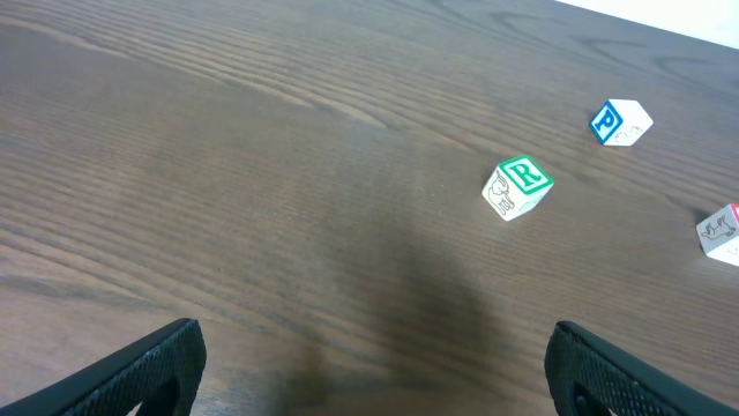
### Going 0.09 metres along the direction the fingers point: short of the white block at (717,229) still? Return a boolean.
True

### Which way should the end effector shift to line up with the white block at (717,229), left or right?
Right.

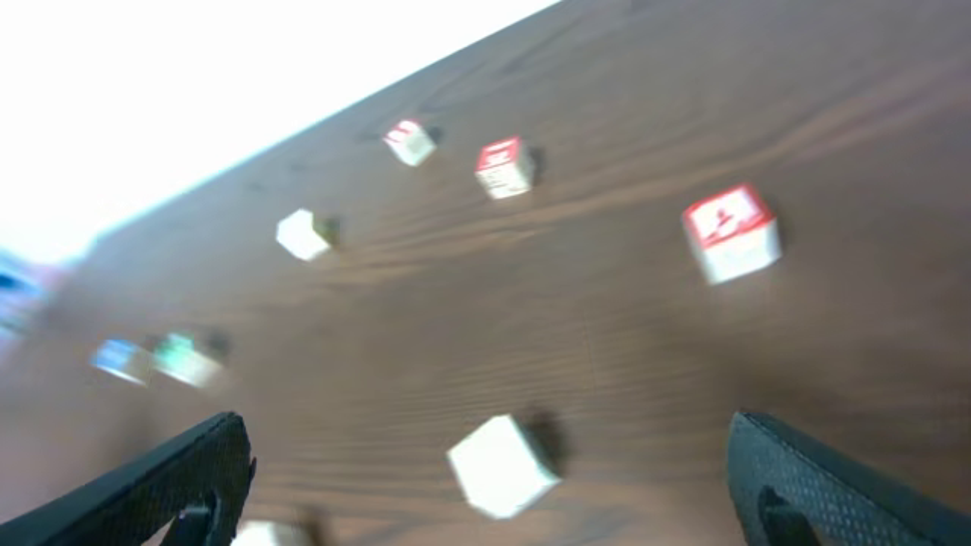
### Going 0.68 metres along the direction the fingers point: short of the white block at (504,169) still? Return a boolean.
False

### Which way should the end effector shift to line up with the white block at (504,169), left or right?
Right.

